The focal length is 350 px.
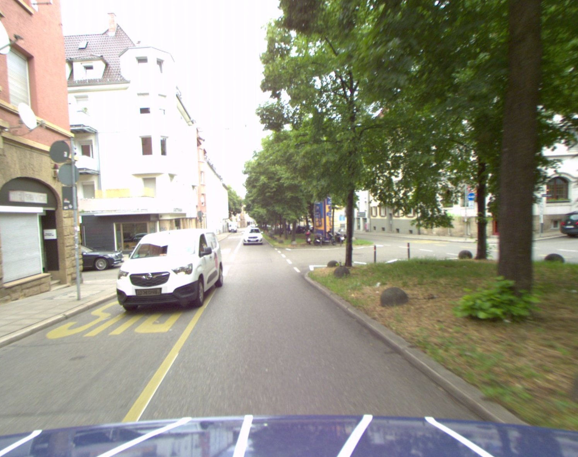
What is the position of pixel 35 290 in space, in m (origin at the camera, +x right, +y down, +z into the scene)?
(-7.50, 1.83, 9.50)

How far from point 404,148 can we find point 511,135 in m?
5.72

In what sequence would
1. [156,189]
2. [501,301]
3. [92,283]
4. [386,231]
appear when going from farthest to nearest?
[386,231] > [156,189] > [92,283] > [501,301]

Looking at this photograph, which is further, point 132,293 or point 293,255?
point 293,255

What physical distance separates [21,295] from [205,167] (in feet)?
140

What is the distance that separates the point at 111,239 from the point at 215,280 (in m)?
18.5

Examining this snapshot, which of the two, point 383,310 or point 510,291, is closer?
point 510,291

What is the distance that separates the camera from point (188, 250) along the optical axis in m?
9.00

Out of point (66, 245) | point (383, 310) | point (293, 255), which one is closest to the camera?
point (383, 310)

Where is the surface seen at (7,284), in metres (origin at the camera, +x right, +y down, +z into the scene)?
(-7.63, 1.49, 8.64)

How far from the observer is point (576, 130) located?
8130mm

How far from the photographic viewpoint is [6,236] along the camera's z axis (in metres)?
8.68

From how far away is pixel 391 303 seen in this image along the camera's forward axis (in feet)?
21.3

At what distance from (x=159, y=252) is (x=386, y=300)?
589 centimetres

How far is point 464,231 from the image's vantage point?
32676 millimetres

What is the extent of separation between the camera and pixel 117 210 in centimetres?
2456

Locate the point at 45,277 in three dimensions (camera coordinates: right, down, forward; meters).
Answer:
(-8.40, 1.66, 11.12)

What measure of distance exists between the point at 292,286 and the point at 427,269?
4089 mm

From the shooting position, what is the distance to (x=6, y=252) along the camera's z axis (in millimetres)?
8692

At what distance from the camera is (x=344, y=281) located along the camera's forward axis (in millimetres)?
10341

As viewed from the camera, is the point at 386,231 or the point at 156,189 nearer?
the point at 156,189

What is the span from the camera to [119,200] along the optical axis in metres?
24.5

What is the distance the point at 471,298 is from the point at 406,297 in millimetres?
1229
